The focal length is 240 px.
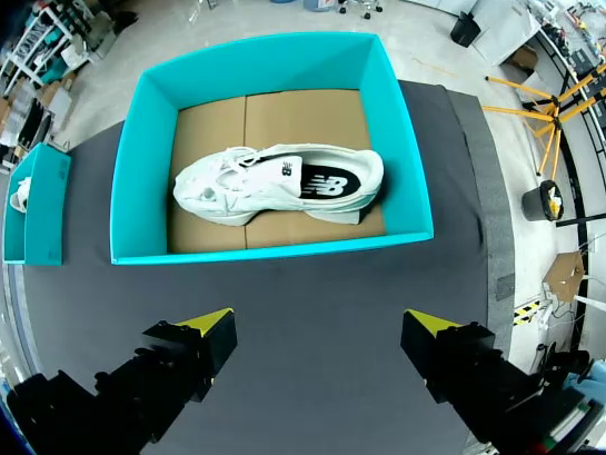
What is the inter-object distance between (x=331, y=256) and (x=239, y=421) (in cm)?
36.1

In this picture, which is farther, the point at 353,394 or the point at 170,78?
the point at 353,394

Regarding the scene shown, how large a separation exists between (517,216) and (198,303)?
1.790 meters

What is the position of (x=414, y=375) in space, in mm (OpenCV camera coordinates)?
(191, 263, 318)

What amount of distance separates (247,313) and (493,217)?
48.2cm

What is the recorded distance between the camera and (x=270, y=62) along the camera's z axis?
296 mm

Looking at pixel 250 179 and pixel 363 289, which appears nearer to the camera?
pixel 250 179

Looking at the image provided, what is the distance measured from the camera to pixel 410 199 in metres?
0.240

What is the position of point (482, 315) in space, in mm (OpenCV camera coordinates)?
(337, 169, 325)

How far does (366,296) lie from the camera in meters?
0.337

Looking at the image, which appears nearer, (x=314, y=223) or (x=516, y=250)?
(x=314, y=223)

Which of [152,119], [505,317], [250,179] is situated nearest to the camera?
[250,179]

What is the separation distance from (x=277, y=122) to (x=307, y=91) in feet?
0.279

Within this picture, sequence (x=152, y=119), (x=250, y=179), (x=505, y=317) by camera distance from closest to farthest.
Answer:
(x=250, y=179), (x=152, y=119), (x=505, y=317)

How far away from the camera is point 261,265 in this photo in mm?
346

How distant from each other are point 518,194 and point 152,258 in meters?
1.899

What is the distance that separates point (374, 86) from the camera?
0.297 meters

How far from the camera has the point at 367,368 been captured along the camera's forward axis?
0.323 metres

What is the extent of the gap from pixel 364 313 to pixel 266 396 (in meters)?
0.225

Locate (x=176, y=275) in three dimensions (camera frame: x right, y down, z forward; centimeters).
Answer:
(-21.4, 7.9, 34.7)

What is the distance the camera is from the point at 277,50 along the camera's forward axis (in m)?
0.271

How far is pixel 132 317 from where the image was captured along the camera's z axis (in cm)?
34.0

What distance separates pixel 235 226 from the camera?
349 millimetres
